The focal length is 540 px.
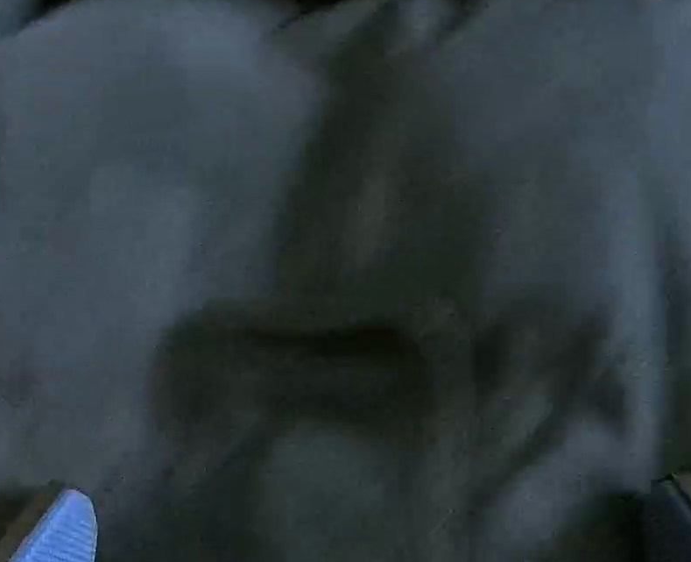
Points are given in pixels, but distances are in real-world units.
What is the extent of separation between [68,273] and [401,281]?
7.1 cm

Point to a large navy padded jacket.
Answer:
(415, 219)

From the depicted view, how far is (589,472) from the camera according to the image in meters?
0.09

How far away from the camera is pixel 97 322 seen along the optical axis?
0.11m

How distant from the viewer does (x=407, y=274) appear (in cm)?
10.9

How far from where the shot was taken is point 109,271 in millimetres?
111

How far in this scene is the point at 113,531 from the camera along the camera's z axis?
10.0 centimetres

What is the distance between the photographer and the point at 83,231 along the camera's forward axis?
0.11 m

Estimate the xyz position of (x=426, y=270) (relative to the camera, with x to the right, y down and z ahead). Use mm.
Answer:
(16, -2, 108)

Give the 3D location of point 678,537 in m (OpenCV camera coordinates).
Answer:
(0.060, 0.047, 0.080)

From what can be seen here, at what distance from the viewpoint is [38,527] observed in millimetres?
79

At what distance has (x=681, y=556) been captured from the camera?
78mm
